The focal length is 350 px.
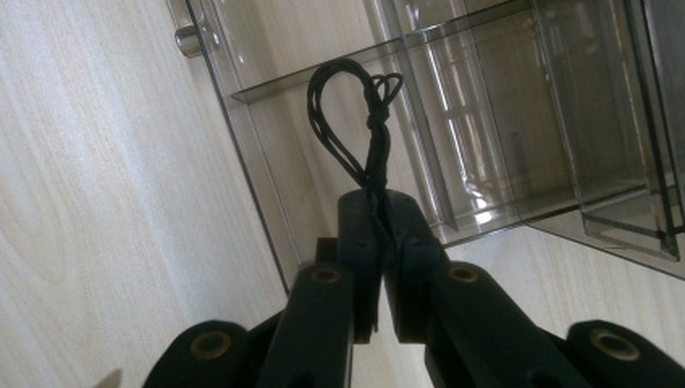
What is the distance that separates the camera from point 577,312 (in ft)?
0.522

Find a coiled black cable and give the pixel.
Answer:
[356,128]

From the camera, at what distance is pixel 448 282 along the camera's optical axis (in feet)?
0.223

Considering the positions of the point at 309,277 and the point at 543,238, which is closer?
the point at 309,277

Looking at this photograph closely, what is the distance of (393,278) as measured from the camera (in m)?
0.079

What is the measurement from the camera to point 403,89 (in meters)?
0.142

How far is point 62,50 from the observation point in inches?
5.50

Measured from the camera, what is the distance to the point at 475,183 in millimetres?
148

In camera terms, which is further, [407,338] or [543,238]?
[543,238]

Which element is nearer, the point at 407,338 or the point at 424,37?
the point at 407,338

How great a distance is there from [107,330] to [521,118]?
201 mm

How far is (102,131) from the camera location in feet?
0.474

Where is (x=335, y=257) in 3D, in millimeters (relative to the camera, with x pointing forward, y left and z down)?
(78, 1, 14)

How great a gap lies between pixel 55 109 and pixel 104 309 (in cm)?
8.8

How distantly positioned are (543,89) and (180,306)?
7.08 inches

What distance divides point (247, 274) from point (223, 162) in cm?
4.9

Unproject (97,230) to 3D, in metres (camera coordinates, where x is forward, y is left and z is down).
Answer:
(0.150, 0.105, 0.016)

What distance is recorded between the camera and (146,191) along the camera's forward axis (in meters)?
0.148
